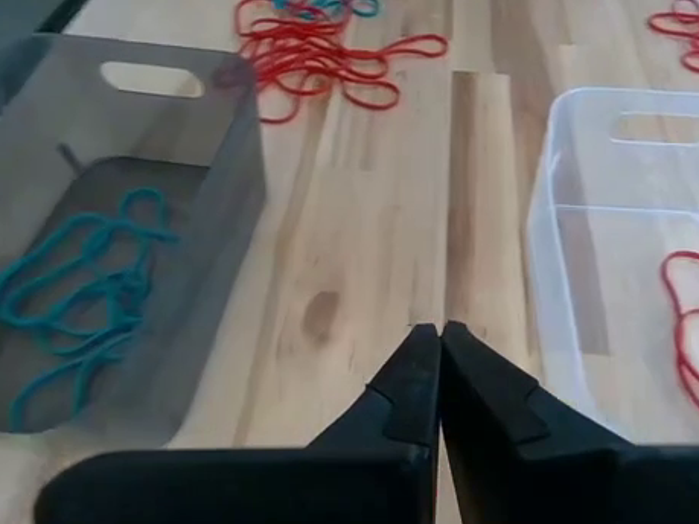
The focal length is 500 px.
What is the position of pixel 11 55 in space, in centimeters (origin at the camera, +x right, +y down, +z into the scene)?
(-17.4, -10.7, 27.1)

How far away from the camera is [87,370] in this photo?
251 mm

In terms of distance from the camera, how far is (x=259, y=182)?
290 millimetres

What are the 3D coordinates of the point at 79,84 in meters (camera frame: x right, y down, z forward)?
(-0.151, -0.100, 0.291)

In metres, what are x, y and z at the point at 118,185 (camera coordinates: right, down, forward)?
(-0.141, -0.047, 0.318)

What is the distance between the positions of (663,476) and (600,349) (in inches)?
9.47

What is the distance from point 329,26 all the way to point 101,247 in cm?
25.2

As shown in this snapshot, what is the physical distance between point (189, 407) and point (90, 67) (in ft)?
0.630

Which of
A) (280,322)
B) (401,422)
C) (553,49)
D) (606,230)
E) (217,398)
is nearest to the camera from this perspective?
(401,422)

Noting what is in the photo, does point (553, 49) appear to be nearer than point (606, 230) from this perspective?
No

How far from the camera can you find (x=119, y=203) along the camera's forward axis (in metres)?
0.310

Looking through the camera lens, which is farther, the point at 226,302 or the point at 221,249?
the point at 226,302

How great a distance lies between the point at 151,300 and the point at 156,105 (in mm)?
156

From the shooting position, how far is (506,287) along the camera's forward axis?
0.879ft

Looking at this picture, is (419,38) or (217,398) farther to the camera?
(419,38)

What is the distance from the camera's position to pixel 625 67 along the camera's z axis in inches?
14.67

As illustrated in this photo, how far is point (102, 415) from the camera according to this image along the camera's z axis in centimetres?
17.2

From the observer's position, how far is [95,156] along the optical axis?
0.326 meters

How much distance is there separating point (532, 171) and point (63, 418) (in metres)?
0.293

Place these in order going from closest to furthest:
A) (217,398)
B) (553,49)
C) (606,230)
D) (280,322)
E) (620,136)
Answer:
(217,398)
(280,322)
(606,230)
(620,136)
(553,49)

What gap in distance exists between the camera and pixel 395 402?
2.63 inches

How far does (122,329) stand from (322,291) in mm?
102

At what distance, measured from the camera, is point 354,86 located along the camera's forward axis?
368 mm
